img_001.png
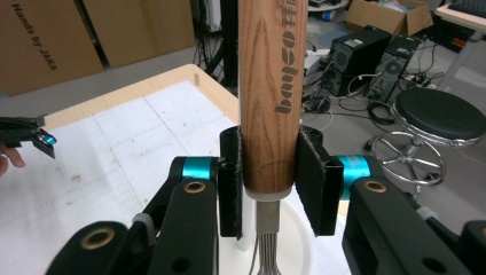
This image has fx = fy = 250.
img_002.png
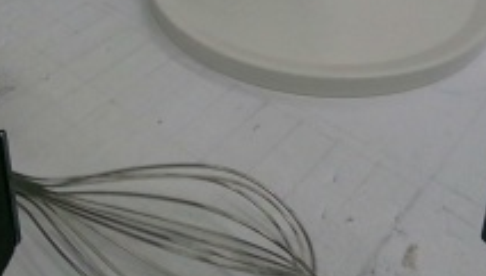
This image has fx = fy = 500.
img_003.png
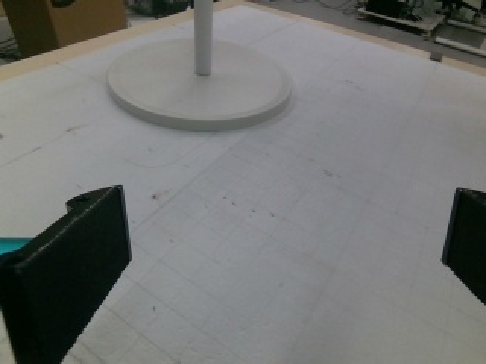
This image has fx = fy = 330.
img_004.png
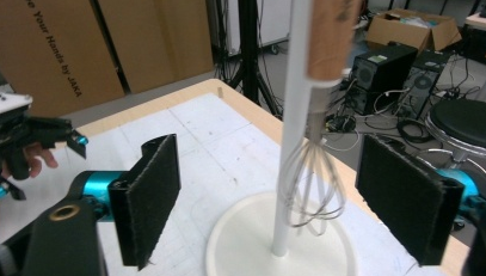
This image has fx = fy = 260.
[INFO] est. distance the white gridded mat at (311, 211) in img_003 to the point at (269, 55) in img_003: 311 mm.
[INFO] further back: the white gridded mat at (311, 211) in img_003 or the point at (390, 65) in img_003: The point at (390, 65) in img_003.
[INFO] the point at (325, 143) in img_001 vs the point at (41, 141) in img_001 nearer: The point at (41, 141) in img_001.
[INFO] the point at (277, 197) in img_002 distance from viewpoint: 204 mm.
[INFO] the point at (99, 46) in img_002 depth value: 267 mm.
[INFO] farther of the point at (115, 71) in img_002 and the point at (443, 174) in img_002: The point at (115, 71) in img_002.
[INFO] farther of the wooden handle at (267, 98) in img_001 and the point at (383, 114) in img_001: The point at (383, 114) in img_001.
